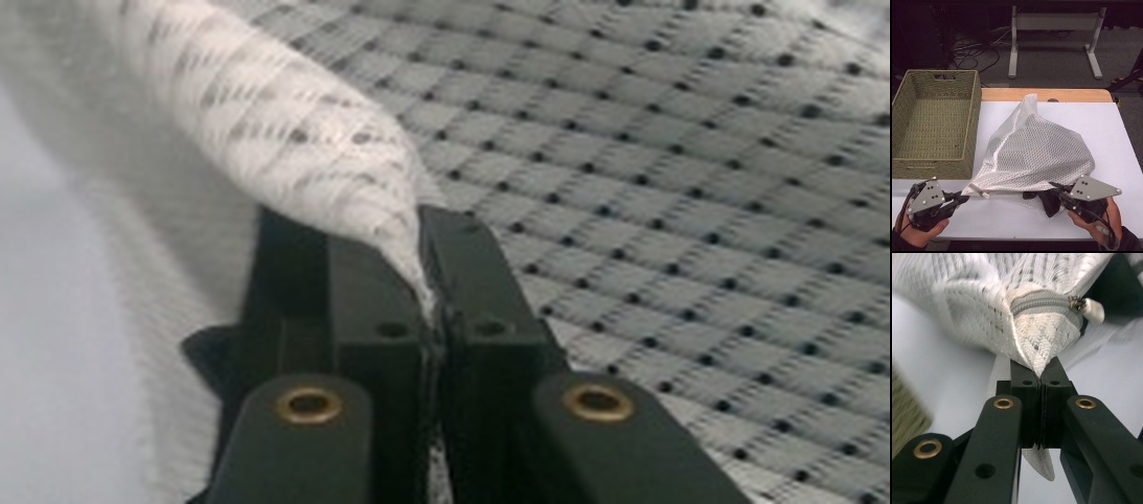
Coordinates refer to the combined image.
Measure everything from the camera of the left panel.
Question: Identify the one closer to the camera: the surface at (375, 347) or the surface at (176, 446). Answer in a sentence.
Answer: Comparing the surface at (375, 347) with the surface at (176, 446), the nearer to the camera is the surface at (375, 347).

Question: How far away from the viewer does the surface at (176, 486) sit? Answer in a sentence.
Answer: The z-distance from the camera to the surface at (176, 486) is 8.3 in.

Question: Estimate the camera's range to the surface at (134, 369). Answer in a sentence.
Answer: The estimated depth of the surface at (134, 369) from the camera is 9.0 in.

Question: If you stretched a string from the surface at (543, 364) straight to the surface at (134, 369), how long would it be? Answer in a sentence.
Answer: The surface at (134, 369) lies at a distance from the surface at (543, 364) of about 7.1 in.

Question: I'd like the distance from the camera to the surface at (543, 364). Answer in a sentence.
Answer: The surface at (543, 364) has a depth from the camera of 3.2 in.

